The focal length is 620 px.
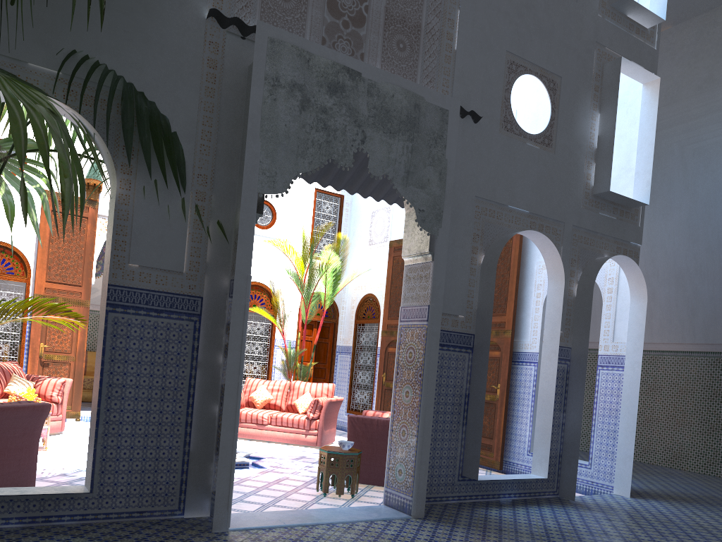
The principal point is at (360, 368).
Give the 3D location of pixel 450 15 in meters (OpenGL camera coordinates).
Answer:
(0.56, 2.19, -3.82)

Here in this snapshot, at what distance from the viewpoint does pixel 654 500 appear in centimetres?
476

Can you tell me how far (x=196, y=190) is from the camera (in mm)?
3042

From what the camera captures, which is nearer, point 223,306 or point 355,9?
point 223,306

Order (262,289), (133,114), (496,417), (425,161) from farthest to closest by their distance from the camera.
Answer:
(262,289) → (496,417) → (425,161) → (133,114)

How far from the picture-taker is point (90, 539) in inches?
103

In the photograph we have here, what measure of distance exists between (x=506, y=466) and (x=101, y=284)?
6.62 metres

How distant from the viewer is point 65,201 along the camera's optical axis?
91.7 inches

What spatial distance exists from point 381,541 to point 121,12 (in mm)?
2732

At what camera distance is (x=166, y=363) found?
9.86ft

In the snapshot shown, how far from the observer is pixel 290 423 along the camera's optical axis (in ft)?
22.0

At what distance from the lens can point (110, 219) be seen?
278cm

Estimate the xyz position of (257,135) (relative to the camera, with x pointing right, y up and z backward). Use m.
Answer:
(-0.48, 1.09, -2.90)

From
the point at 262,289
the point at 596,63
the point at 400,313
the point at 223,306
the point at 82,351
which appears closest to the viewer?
the point at 223,306

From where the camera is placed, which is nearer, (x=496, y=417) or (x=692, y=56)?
(x=496, y=417)

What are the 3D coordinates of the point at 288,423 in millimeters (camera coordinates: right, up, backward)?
(-795, -592, -6724)

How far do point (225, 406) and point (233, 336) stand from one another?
0.33 metres

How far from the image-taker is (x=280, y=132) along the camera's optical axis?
2.94 meters

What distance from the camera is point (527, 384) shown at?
5844mm

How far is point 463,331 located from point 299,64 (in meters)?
1.86

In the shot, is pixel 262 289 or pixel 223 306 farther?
pixel 262 289

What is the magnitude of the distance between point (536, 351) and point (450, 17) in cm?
301

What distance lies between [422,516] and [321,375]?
5.42 metres
